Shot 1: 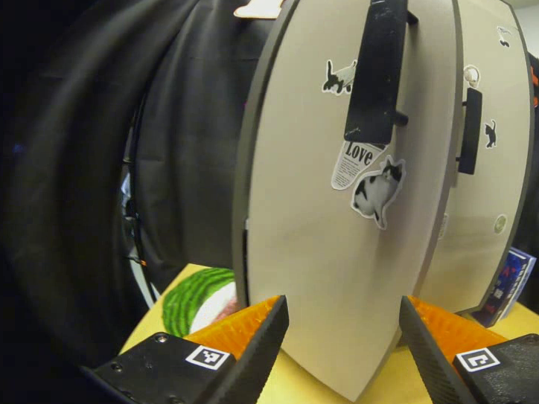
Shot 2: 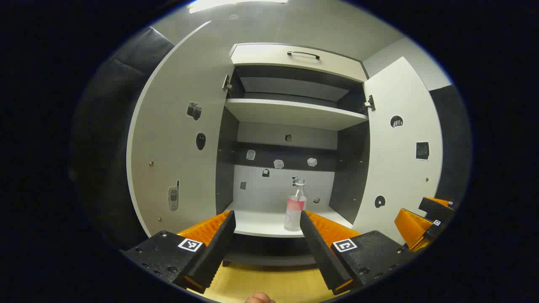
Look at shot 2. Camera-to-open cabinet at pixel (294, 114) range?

The depth is 433 millimetres.

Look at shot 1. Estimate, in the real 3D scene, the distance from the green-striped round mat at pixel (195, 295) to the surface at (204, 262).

The distance is about 298 millimetres.

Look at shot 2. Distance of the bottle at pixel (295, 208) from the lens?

Maybe 342 millimetres.

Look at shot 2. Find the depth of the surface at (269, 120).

Its depth is about 544 millimetres.

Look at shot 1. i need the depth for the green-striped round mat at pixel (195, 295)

I'd estimate 429 millimetres.

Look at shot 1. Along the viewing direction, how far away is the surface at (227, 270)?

The camera is 544 millimetres from the surface at (227, 270).

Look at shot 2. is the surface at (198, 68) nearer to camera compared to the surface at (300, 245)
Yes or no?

Yes.

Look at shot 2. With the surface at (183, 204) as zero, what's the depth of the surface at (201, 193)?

It's 76 millimetres farther away.

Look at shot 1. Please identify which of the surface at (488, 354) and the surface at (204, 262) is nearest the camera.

The nearer one is the surface at (488, 354).

